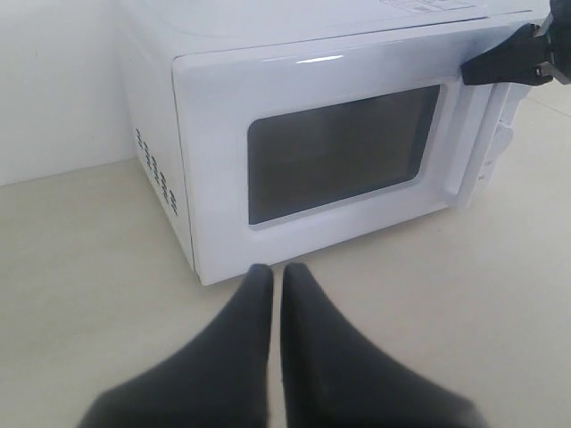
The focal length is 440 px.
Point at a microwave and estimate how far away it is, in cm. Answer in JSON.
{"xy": [224, 134], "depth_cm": 35.4}
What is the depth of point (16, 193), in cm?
59.6
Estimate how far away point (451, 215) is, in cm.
57.2
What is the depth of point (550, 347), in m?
0.410
